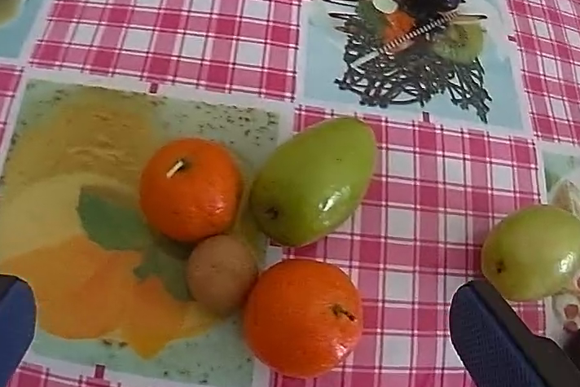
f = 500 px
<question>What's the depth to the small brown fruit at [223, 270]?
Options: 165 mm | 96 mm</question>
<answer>165 mm</answer>
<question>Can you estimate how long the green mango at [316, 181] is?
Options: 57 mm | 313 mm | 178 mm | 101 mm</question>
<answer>57 mm</answer>
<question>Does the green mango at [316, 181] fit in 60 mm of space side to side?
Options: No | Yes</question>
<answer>Yes</answer>
